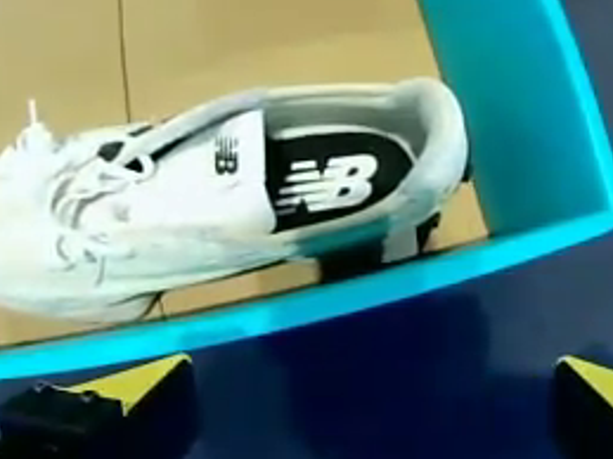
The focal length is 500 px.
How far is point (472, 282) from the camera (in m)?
0.31
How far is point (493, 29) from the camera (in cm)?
24.7
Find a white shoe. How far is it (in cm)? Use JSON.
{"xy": [214, 197], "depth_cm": 19.2}
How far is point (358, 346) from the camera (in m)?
0.29
